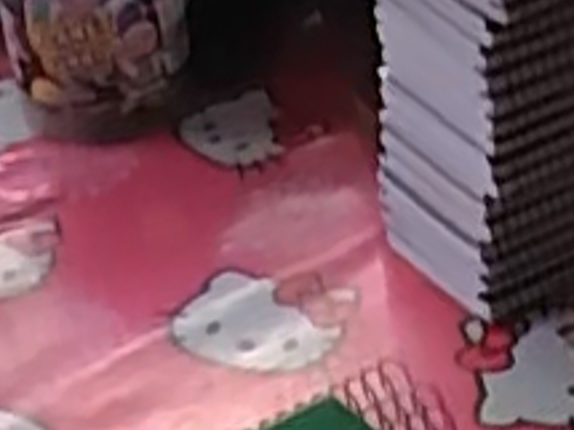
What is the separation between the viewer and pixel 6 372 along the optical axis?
2.396 feet

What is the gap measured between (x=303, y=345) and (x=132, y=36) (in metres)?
0.214

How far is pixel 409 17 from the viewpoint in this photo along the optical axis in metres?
0.700

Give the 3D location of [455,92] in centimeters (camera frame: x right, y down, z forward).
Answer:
(7.2, -5.3, 68.5)

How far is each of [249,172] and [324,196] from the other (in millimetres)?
43

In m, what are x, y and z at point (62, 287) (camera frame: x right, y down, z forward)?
(-0.111, 0.036, 0.787)

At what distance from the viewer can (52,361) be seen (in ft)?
2.403

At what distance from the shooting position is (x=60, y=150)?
0.865 metres

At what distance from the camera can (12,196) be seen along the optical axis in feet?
2.781

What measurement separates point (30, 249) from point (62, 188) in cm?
4.2

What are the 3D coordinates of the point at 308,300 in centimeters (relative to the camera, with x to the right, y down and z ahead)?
(1.0, 4.1, 76.1)

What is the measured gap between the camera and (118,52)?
851 mm

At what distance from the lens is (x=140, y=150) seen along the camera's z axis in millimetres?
861

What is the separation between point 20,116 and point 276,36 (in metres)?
0.158

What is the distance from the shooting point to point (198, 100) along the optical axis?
0.901 m

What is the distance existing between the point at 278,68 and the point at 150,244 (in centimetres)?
16.4

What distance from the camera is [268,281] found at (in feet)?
2.561
